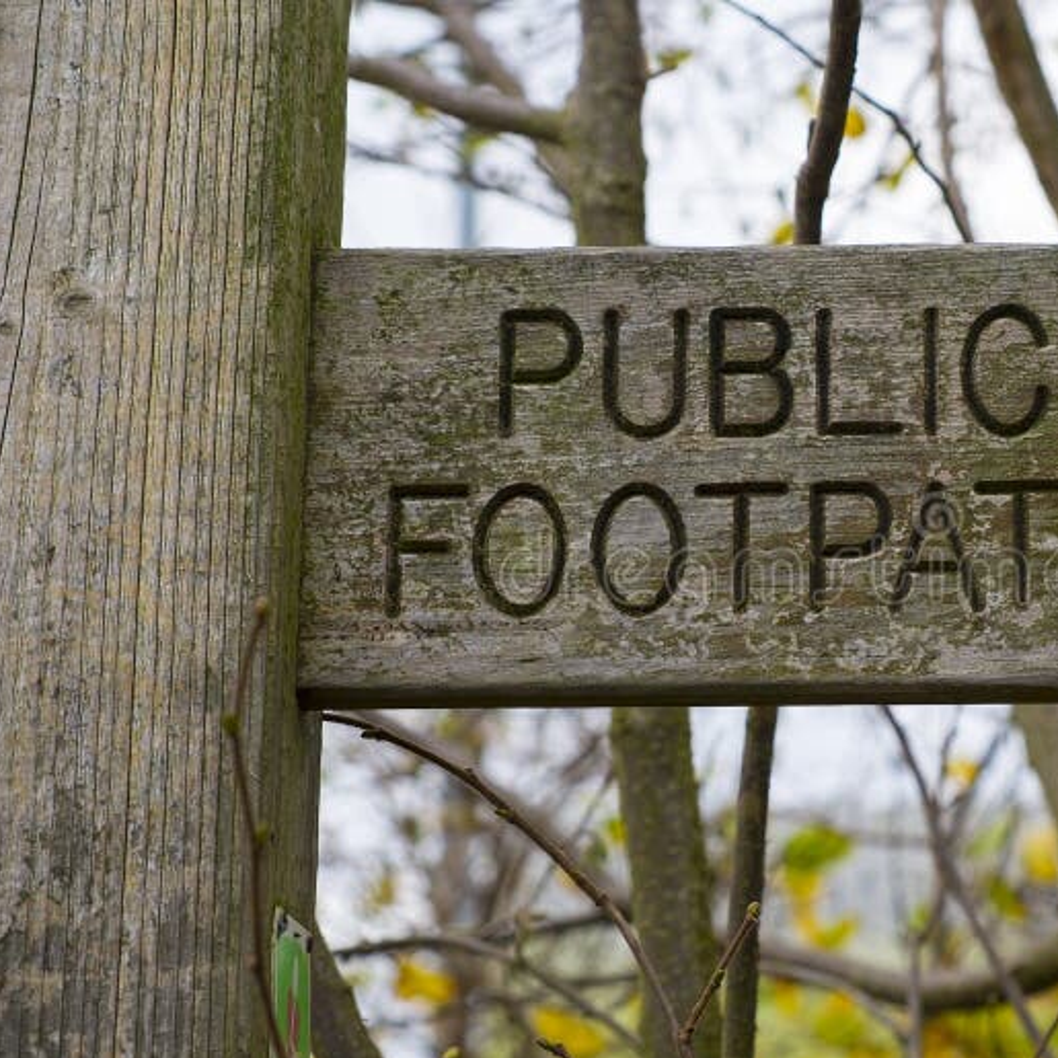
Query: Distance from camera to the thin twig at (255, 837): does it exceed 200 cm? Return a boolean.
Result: False
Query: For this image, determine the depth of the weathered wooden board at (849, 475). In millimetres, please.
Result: 1050 mm
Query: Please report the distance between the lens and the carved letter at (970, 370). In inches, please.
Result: 41.8 in
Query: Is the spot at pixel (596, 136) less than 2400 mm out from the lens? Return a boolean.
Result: True
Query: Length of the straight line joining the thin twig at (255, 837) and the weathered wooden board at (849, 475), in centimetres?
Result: 26.6 cm
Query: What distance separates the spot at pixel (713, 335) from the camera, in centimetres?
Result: 106.6 cm
